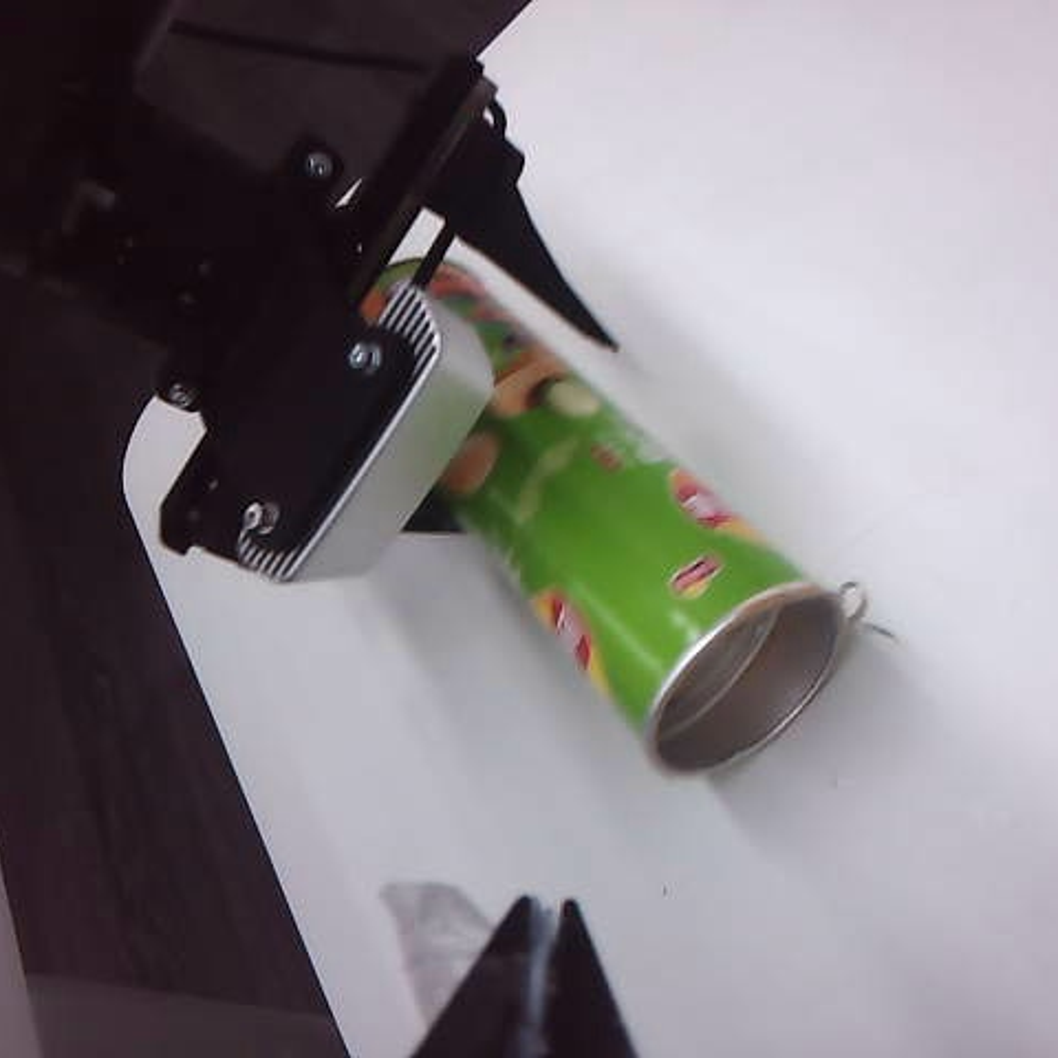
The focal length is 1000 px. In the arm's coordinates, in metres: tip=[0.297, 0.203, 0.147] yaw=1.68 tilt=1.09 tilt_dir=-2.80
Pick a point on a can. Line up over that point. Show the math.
Can: at (673, 605)
Where the gripper would land: (942, 1015)
Gap right in the picture ≈ -0.044 m
Gap up in the picture ≈ 0.093 m
Picture right, in the arm's axes = (cos(yaw), sin(yaw)) = (cos(1.68), sin(1.68)) = (-0.109, 0.994)
Picture up, in the arm's axes = (-sin(yaw), cos(yaw)) = (-0.994, -0.109)
Move = gap right × picture right + gap up × picture up = -0.044 × (-0.109, 0.994) + 0.093 × (-0.994, -0.109) = (-0.088, -0.054) m
Target = tip + move = (0.297, 0.203) + (-0.088, -0.054) = (0.209, 0.149) m
Distance to move = √((-0.088)² + (-0.054)²) = 0.103 m
Already lined up (within 0.02 m)? 0.103 ≥ 0.02, so no
